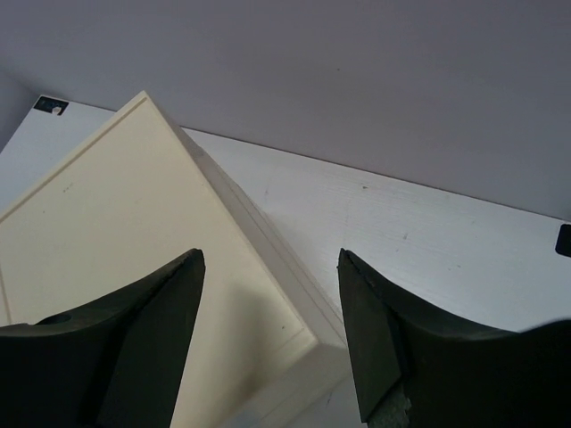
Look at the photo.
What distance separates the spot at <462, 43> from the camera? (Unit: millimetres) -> about 227 mm
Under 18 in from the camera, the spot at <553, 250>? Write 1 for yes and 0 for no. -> 1
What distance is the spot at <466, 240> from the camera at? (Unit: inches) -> about 14.9 in
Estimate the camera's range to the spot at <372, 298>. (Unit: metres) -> about 0.094 m
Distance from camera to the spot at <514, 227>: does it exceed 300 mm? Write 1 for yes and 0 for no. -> 1
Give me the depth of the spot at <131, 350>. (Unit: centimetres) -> about 8.0 cm
